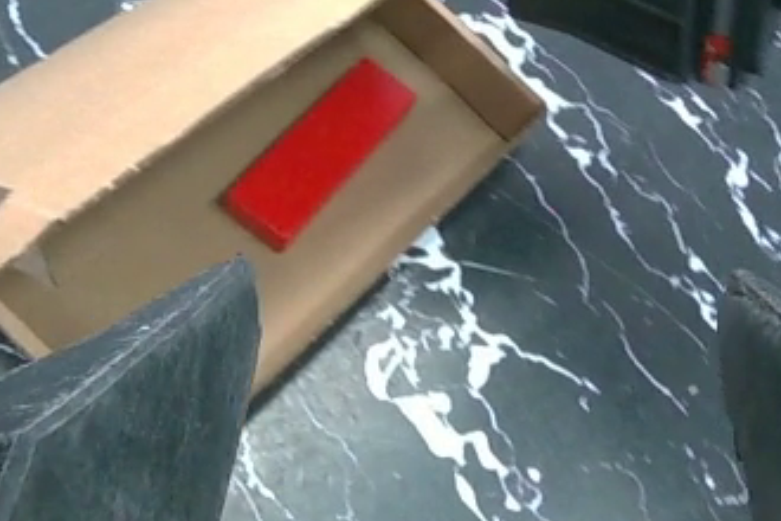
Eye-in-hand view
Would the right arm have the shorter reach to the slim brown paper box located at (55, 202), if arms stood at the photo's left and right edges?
No
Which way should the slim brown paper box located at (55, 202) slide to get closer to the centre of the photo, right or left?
Right
